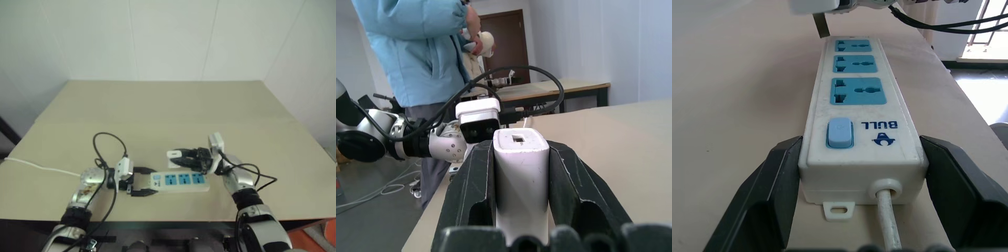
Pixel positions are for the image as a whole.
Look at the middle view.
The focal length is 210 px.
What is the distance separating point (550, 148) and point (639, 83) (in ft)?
3.307

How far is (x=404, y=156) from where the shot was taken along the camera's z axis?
306mm

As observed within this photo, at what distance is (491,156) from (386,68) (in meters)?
0.862

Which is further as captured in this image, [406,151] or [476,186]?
[406,151]

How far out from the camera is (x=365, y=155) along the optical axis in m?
0.289

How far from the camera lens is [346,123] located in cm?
27.0

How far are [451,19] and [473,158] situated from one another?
701 millimetres

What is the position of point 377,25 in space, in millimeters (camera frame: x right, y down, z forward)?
(-421, -340, 670)

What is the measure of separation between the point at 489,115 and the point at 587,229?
15.1 centimetres

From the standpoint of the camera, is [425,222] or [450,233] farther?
[425,222]

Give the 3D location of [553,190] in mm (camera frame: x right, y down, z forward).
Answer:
(20, 25, 77)

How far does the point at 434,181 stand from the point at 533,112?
796mm

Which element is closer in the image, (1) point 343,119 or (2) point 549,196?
(2) point 549,196

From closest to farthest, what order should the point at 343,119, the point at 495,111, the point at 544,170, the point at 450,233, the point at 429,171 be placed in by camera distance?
1. the point at 450,233
2. the point at 544,170
3. the point at 495,111
4. the point at 343,119
5. the point at 429,171

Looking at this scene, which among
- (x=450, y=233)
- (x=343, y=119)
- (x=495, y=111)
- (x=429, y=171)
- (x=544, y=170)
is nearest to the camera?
(x=450, y=233)

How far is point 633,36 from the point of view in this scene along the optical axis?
866 millimetres

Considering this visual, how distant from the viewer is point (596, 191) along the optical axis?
60mm

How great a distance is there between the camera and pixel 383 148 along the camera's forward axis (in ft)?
0.949

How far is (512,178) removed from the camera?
7.8 centimetres

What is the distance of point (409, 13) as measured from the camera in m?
0.634

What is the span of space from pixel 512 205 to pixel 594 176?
36mm

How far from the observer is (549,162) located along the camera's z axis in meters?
0.082

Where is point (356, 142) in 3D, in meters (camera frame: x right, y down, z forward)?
(-0.201, 0.024, 0.274)
